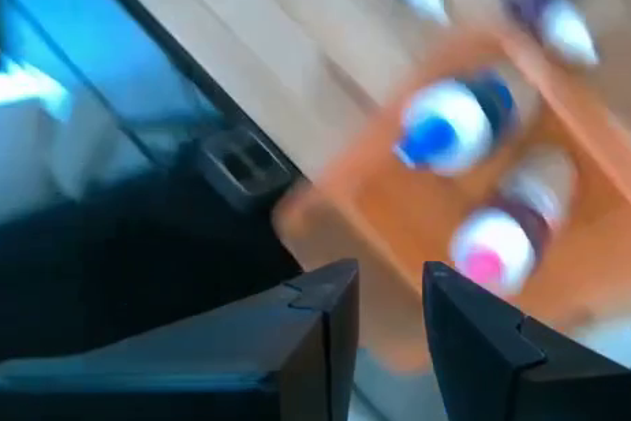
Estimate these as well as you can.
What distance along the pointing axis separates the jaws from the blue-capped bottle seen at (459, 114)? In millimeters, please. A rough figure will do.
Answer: 68
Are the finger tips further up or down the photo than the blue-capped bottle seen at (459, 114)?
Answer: down
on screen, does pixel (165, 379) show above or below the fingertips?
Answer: below
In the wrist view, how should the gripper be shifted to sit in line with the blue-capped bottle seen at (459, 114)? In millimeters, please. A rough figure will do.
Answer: 28 right, 28 up
